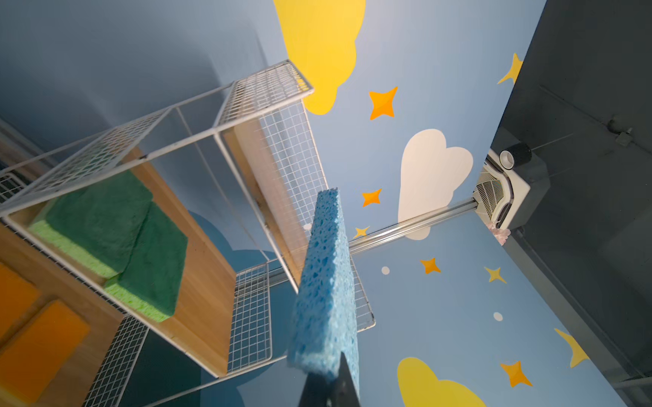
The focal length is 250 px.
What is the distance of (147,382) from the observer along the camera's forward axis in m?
0.506

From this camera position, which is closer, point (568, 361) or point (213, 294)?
point (213, 294)

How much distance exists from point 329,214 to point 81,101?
0.451m

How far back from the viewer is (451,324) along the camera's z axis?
65.9cm

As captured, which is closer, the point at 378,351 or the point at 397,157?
the point at 397,157

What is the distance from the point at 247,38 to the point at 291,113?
0.129m

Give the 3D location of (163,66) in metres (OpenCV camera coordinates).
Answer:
(-0.234, -0.183, 0.368)

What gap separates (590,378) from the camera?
54.3cm

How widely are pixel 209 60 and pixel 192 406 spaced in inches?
28.01

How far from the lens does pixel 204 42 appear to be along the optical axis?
0.359 m

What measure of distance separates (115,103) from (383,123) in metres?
0.460

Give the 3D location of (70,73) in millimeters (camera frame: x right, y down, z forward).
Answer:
(-344, -164, 347)

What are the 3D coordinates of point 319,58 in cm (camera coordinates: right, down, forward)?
(-1.0, -21.7, 40.9)

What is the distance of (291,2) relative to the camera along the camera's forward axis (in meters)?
0.350

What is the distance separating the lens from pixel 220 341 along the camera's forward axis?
38.4 cm

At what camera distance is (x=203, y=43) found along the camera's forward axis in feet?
1.182

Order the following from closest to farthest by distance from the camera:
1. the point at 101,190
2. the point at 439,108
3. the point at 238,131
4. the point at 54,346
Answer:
the point at 238,131 → the point at 101,190 → the point at 54,346 → the point at 439,108

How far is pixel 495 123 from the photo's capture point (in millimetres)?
611

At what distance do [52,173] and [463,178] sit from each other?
825mm

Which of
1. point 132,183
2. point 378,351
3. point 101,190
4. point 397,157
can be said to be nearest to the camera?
point 101,190

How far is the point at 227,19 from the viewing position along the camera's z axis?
0.347 metres

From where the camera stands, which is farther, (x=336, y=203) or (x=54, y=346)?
(x=54, y=346)

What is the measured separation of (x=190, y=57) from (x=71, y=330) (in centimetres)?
42.3
